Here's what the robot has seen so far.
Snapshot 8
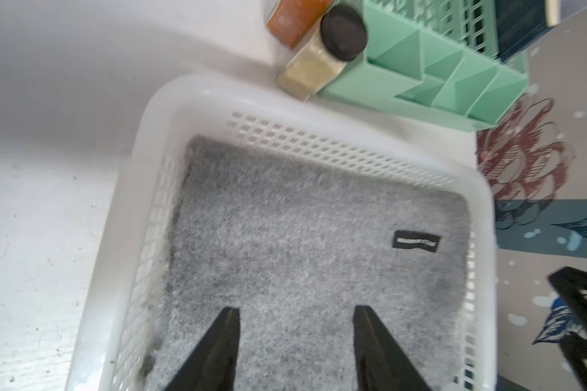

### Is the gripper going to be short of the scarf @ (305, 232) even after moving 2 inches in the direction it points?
Yes.

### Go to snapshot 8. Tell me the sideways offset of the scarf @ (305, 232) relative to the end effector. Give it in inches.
For the scarf @ (305, 232): 0.2 inches to the right.

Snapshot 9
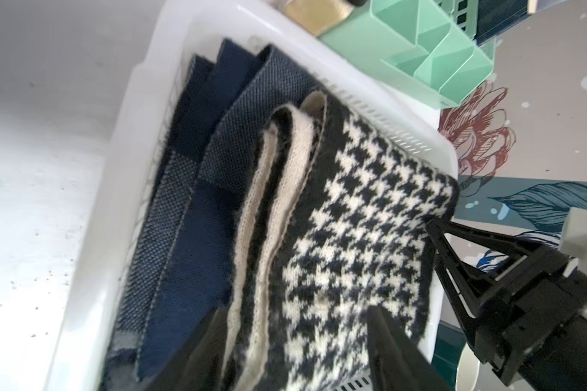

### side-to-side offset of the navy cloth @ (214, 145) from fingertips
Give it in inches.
Close to 2.1 inches to the left.

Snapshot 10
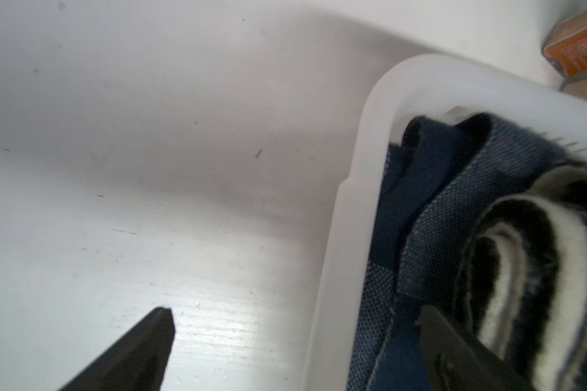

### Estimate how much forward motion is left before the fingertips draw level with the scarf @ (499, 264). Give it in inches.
0.7 inches forward.

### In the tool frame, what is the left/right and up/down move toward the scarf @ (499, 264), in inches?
Move the gripper 3.4 inches to the right and 0.2 inches up.

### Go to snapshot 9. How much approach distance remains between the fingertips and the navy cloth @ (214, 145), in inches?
That'd be 3.4 inches.

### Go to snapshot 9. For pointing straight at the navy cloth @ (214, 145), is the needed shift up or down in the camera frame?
The answer is up.

